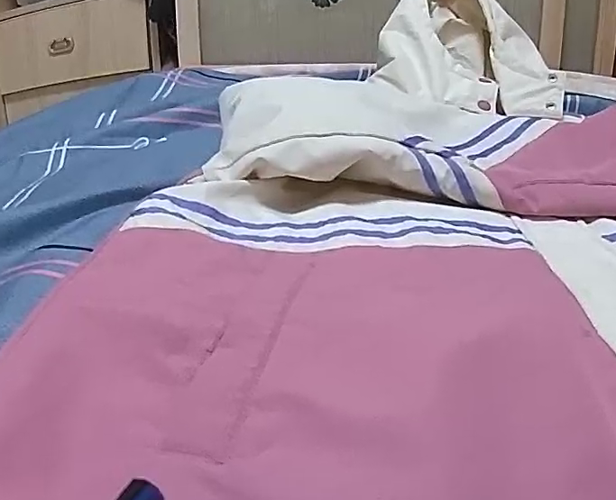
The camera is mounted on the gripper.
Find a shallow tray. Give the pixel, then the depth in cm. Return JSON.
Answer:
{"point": null, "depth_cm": null}
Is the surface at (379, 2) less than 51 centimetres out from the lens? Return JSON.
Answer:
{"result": false}
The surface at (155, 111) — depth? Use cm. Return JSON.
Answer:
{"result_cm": 65.5}
